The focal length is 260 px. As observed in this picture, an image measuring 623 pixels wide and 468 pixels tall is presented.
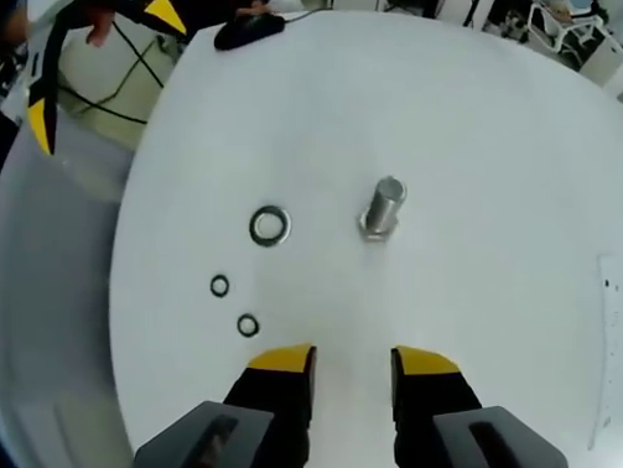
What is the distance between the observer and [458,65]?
0.895 ft

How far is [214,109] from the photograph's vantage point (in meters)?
0.265

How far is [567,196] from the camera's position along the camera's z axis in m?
0.205

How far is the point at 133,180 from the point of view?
247 mm

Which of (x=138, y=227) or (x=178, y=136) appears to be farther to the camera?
(x=178, y=136)

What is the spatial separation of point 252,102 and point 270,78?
0.043 m

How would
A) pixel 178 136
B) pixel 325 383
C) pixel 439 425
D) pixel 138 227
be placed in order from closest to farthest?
1. pixel 439 425
2. pixel 325 383
3. pixel 138 227
4. pixel 178 136

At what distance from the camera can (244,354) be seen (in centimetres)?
18.8

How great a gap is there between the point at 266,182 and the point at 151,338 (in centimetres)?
18.0

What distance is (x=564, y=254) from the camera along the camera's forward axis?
7.32 inches

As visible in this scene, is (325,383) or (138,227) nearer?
(325,383)

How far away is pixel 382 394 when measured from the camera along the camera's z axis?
0.171 metres

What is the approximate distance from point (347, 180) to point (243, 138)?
11.5cm

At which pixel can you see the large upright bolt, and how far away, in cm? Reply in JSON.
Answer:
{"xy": [379, 207], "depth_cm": 16.3}

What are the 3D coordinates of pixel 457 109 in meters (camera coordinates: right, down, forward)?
(0.165, -0.146, 0.246)

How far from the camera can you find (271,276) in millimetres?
205

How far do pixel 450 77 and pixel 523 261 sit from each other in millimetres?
247

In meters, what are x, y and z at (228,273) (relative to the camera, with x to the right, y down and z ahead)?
(-0.069, 0.032, 0.209)
